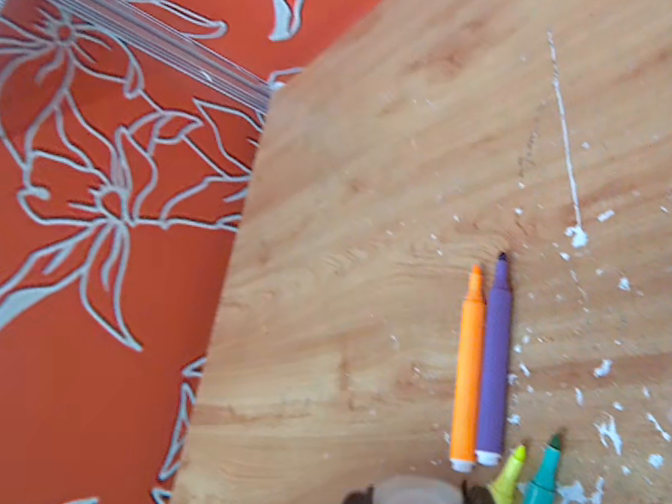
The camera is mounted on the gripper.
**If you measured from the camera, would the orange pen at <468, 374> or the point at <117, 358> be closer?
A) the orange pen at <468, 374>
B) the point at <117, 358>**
A) the orange pen at <468, 374>

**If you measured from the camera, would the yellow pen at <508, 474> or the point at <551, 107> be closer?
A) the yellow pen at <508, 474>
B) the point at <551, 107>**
A) the yellow pen at <508, 474>

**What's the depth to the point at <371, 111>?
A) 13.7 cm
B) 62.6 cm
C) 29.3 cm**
B) 62.6 cm

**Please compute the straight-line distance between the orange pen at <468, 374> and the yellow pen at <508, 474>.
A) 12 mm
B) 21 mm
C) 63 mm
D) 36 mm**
C) 63 mm

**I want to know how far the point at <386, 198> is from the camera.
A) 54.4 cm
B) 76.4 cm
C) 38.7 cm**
A) 54.4 cm

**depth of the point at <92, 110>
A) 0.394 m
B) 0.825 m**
B) 0.825 m

